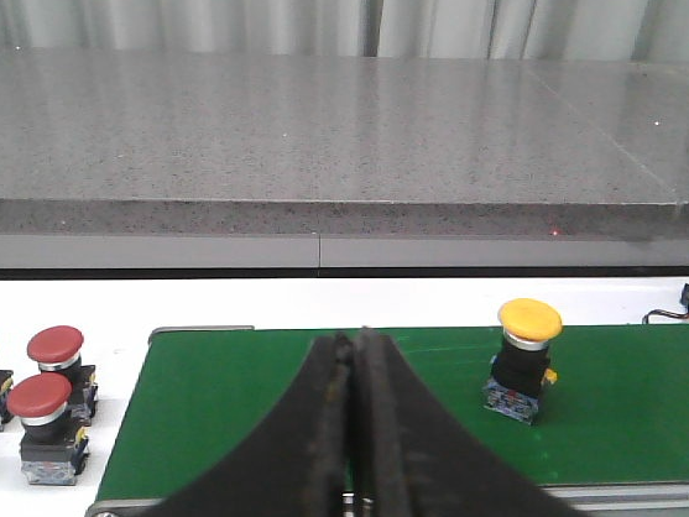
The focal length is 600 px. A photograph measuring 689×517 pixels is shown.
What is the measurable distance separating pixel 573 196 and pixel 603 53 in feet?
2.31

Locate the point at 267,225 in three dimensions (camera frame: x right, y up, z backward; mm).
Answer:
(-79, 34, -624)

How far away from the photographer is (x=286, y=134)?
2.530 feet

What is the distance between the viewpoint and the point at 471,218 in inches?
24.69

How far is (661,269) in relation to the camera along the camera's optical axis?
0.69 metres

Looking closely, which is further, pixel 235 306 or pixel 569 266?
pixel 569 266

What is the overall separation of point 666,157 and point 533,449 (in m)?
0.51

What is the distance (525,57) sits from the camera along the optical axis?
3.867 ft

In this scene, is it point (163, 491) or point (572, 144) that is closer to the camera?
point (163, 491)

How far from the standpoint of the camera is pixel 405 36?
1.14m

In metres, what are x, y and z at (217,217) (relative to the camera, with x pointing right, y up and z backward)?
(-0.129, 0.042, -0.616)

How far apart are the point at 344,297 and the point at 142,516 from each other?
574 mm

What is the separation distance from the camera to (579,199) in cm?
62.7

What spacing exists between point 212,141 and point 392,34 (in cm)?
54.3

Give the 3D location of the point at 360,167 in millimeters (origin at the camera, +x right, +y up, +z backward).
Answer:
(18, 103, -685)

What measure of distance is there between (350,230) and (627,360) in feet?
0.95

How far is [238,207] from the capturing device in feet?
2.00

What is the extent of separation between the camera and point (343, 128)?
2.630ft

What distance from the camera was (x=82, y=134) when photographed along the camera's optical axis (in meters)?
0.75

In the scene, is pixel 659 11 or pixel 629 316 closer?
pixel 629 316

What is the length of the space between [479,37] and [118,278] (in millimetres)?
824

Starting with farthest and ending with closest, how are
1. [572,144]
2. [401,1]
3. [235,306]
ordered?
[401,1] > [572,144] > [235,306]

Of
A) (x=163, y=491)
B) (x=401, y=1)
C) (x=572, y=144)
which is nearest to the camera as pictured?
(x=163, y=491)
